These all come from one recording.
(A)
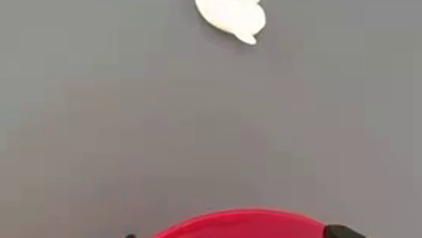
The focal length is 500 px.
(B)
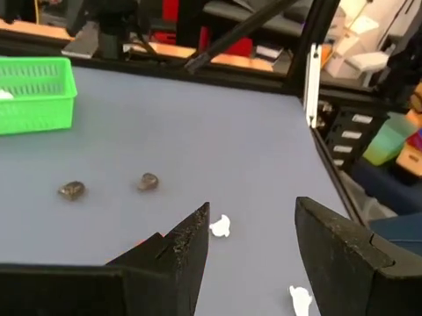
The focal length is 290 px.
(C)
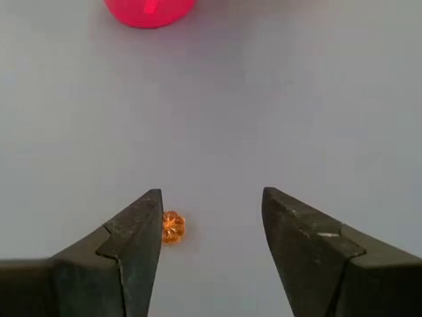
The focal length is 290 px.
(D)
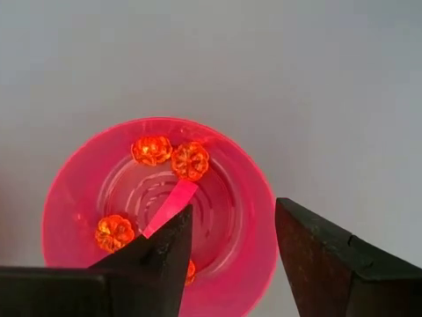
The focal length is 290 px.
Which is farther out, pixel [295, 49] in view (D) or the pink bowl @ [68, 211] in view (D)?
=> Pixel [295, 49] in view (D).
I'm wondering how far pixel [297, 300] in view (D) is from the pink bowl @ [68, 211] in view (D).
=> About 12.7 cm.
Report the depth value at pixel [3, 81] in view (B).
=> About 39.9 cm.
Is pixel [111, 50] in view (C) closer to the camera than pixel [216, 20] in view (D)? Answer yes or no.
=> No.
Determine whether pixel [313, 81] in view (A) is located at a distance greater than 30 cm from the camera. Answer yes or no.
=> No.
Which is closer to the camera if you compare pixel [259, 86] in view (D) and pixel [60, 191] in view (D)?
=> Pixel [60, 191] in view (D).
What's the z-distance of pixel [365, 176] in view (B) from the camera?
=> About 102.7 cm.
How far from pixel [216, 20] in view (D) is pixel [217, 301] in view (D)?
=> About 17.1 cm.
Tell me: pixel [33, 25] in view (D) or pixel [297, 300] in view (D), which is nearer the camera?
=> Pixel [297, 300] in view (D).
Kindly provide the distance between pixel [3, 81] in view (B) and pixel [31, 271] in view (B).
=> About 46.3 cm.
